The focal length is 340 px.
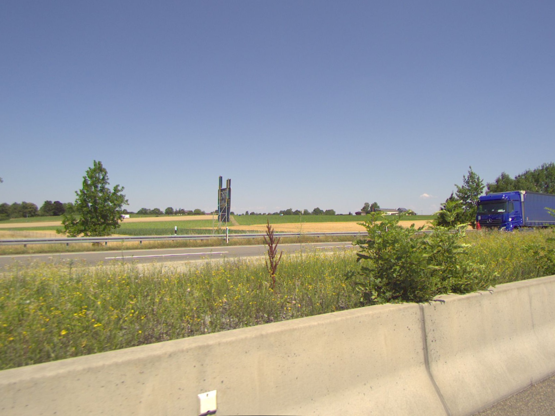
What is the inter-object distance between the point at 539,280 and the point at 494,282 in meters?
0.90

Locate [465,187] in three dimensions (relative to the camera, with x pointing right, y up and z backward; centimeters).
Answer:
(2375, 250, -4435)

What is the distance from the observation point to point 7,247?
56.2 ft

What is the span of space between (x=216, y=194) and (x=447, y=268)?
2477 centimetres

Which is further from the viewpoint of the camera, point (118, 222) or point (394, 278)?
point (118, 222)

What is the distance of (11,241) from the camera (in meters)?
17.6

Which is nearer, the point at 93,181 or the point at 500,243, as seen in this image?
the point at 500,243

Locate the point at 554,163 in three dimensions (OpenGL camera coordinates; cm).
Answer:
(4367, 682, -5607)

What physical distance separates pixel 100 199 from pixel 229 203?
8730mm

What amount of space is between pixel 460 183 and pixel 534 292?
158 feet

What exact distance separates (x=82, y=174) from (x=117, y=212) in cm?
407

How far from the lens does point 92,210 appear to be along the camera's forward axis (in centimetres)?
2200

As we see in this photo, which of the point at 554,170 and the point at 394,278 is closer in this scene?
the point at 394,278

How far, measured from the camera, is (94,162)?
74.1 feet

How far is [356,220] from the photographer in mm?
3021

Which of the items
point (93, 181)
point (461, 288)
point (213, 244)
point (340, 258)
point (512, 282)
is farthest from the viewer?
point (93, 181)

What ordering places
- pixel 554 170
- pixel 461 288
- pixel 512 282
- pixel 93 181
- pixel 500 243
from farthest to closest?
pixel 554 170 > pixel 93 181 > pixel 500 243 > pixel 512 282 > pixel 461 288

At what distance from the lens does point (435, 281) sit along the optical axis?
2866mm

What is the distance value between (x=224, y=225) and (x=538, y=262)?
73.6ft

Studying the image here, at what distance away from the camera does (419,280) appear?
9.17 ft

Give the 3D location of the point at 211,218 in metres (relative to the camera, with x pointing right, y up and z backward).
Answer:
(-5.26, -0.82, -26.73)

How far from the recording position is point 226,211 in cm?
2592

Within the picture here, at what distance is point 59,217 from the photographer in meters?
21.3
